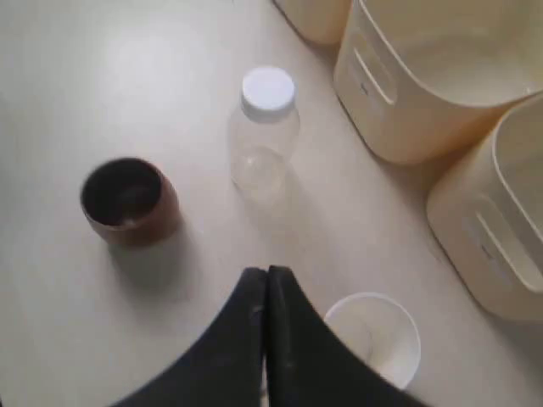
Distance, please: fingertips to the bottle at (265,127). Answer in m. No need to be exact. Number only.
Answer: 0.20
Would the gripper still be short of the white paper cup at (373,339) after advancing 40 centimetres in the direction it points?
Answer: No
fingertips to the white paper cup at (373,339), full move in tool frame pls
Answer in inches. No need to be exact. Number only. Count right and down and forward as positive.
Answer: (+4, +7, +8)
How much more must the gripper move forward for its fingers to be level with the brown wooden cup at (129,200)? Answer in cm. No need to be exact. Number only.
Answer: 25
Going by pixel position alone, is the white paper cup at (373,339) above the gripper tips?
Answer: No
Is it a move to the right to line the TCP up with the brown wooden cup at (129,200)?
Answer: No
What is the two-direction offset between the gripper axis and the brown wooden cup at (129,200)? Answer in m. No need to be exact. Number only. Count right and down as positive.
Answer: (-0.13, +0.07)
